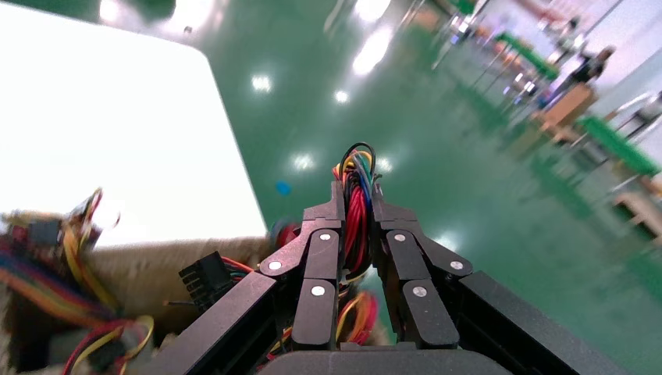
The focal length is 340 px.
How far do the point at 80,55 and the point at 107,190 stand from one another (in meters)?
0.366

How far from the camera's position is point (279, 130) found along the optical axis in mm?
2095

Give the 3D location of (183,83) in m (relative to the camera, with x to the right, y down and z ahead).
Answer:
(-0.368, -0.266, 0.834)

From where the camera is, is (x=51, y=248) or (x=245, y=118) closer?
(x=51, y=248)

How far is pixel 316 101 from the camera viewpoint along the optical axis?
2528 millimetres

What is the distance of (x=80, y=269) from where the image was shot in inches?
10.57

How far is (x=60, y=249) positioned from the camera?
10.34 inches

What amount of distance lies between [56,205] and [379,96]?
9.522 ft

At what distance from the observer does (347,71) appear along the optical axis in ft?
10.257

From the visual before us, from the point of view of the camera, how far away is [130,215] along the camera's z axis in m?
0.564

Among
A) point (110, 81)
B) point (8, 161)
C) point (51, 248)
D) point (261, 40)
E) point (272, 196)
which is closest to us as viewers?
point (51, 248)

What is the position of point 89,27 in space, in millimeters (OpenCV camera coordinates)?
(-574, -385, 794)

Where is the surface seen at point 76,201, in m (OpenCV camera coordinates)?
(-0.406, 0.017, 0.533)

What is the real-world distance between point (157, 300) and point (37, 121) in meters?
0.484

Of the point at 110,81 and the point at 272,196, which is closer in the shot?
the point at 110,81

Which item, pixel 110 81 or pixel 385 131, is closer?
pixel 110 81

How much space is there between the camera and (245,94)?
7.051 feet

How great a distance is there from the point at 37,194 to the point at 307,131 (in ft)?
5.859

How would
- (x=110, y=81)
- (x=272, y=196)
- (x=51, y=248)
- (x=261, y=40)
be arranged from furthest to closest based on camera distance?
(x=261, y=40), (x=272, y=196), (x=110, y=81), (x=51, y=248)

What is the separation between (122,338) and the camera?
26.7cm

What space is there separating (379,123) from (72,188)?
247.9 centimetres

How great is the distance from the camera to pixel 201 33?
90.62 inches
